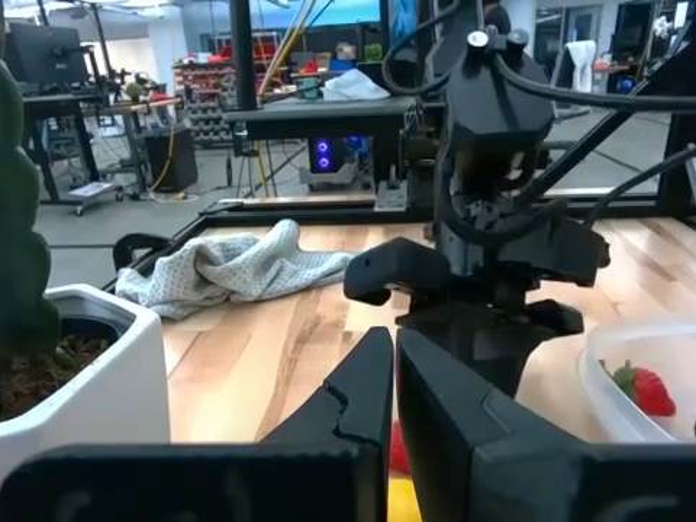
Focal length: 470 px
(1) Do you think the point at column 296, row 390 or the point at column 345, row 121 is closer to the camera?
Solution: Closer: the point at column 296, row 390
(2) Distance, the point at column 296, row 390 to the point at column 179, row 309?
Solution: I'd say 7.9 inches.
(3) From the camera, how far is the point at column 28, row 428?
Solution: Estimated at 5.7 inches.
